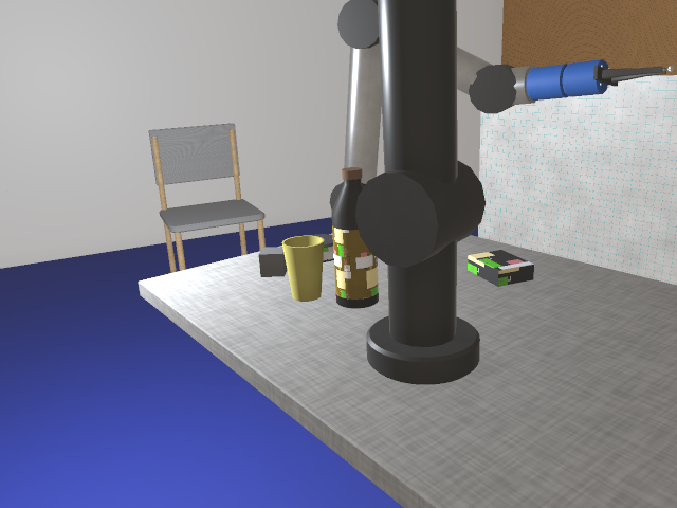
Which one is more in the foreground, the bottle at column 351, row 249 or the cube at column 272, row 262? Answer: bottle
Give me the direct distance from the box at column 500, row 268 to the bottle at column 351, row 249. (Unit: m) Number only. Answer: 0.259
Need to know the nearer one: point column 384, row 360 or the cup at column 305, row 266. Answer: point column 384, row 360
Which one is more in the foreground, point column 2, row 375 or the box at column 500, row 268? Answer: box at column 500, row 268
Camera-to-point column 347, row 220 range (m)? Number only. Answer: 0.842
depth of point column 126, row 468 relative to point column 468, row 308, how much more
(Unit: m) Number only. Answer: 0.833
